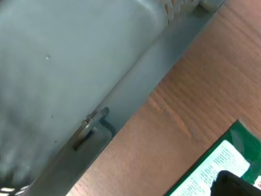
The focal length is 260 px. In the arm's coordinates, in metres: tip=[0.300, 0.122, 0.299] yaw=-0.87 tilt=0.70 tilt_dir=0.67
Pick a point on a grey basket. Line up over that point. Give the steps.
Grey basket: at (50, 68)
Going straight down, the gripper lands at: (92, 163)
Gap right in the picture ≈ -0.068 m
Gap up in the picture ≈ 0.144 m
Picture right, in the arm's axes = (cos(yaw), sin(yaw)) = (cos(-0.87), sin(-0.87)) = (0.645, -0.764)
Picture up, in the arm's axes = (-sin(yaw), cos(yaw)) = (0.764, 0.645)
Move = gap right × picture right + gap up × picture up = -0.068 × (0.645, -0.764) + 0.144 × (0.764, 0.645) = (0.066, 0.145) m
Goal = tip + move = (0.300, 0.122) + (0.066, 0.145) = (0.366, 0.267) m
Length of the move = √(0.066² + 0.145²) = 0.159 m
Lined up to begin with (within 0.02 m)? 0.159 ≥ 0.02, so no
